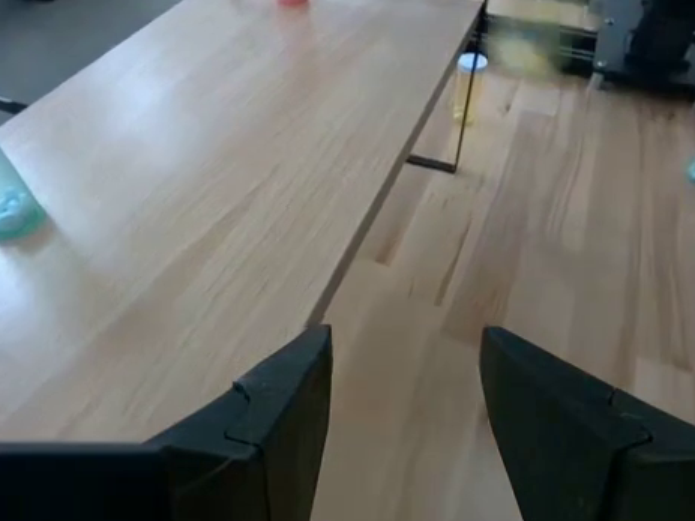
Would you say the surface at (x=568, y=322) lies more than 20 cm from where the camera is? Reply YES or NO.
YES
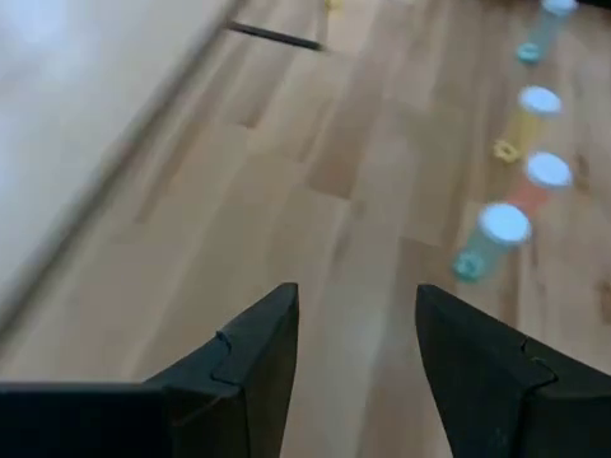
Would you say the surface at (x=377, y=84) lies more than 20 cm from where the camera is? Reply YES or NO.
YES
